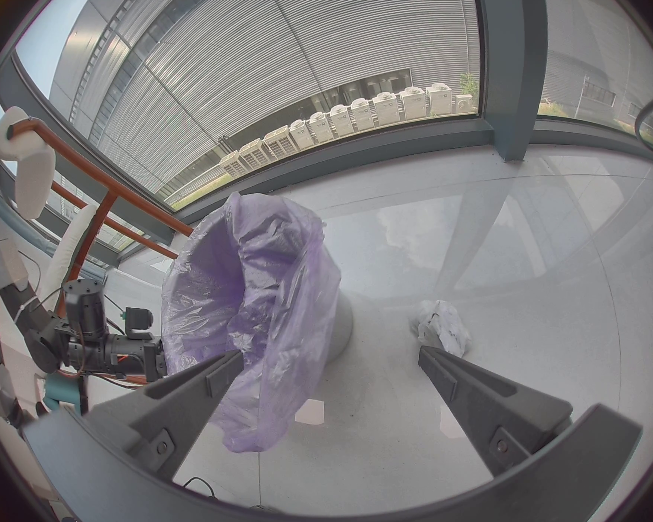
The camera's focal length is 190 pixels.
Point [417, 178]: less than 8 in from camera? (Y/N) N.
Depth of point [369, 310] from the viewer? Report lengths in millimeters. 356 mm.
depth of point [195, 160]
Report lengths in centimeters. Depth: 59.8 cm.
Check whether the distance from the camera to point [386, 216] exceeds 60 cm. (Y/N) N.
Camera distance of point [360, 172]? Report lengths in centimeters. It's 51.1 cm away.
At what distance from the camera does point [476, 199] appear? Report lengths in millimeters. The camera is 351 mm from point [476, 199].
